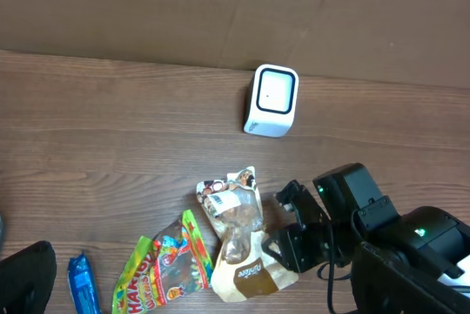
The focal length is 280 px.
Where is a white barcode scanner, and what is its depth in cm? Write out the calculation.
Location: (275, 81)
Endpoints: (266, 135), (276, 65)
Size in pixels = √((276 - 266)² + (135 - 65)²) = 71 px
Real size ≈ 13.8 cm
Depth = focal length × real size / size in pixels = 280 × 13.8 / 71 = 54.4 cm
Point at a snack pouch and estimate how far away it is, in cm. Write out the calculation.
Location: (167, 271)
Endpoints: (117, 281), (204, 246)
Size in pixels = √((204 - 117)² + (281 - 246)²) = 94 px
Real size ≈ 15.2 cm
Depth = focal length × real size / size in pixels = 280 × 15.2 / 94 = 45.3 cm
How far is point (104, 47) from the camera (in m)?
0.590
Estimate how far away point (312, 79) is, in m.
0.669
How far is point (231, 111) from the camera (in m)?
0.610
